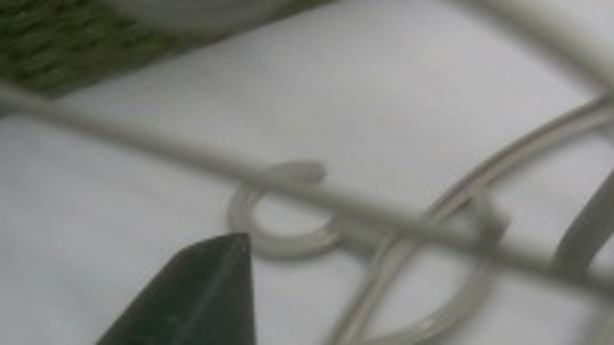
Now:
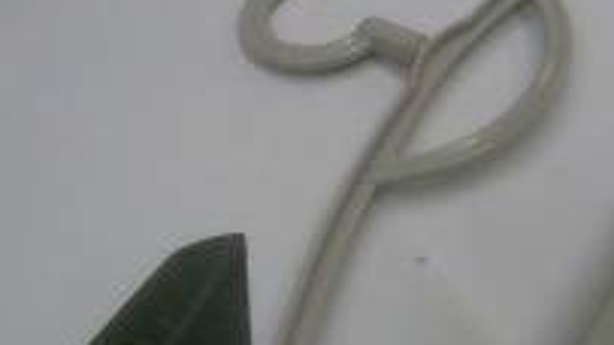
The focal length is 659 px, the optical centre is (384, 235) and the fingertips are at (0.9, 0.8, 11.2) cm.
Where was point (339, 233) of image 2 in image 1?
out of view
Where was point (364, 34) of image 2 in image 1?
[334, 228]
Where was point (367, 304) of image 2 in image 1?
out of view
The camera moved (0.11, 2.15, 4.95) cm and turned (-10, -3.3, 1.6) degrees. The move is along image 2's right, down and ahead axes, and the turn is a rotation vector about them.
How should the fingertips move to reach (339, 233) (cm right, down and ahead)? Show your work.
Match in image 1: out of view, so can't triangulate
Depth by eye ~ 21.2 cm
Right of the camera = (x - centre x) * depth / focal length = (339 - 384) * 21.2 / 659 = -1.4 cm
Down from the camera = (y - centre y) * depth / focal length = (233 - 235) * 21.2 / 659 = -0.1 cm
From the fingertips = (right, down, depth) - fingertips = (-1.4, -0.1, 21.2) - (0.9, 0.8, 11.2) = (-2.3, -0.9, 10.0) cm
Between the fingers? no
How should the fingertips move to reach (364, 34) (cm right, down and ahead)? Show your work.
Match in image 1: (334, 228)
Lens distortion: small
Without the rotation = (334, 228) rotated by (10, 3.3, -1.6) degrees = (370, 113)
Parallax in y = 113 - 34 = 79 px
Pixels from centre = 113 - 235 = -122 px
Depth = (focal length * move down - pixels from centre * move ahead) / parallax = (659 * 2.15 - (-122) * 4.95) / 79 = (1416.85 - (-603.9)) / 79 = 2020.75 / 79 = 25.6 cm
Right of the camera = (x - centre x) * depth / focal length = (364 - 384) * 25.6 / 659 = -0.8 cm
Down from the camera = (y - centre y) * depth / focal length = (34 - 235) * 25.6 / 659 = -7.8 cm
From the fingertips = (right, down, depth) - fingertips = (-0.8, -7.8, 25.6) - (0.9, 0.8, 11.2) = (-1.7, -8.6, 14.4) cm
Between the fingers? no
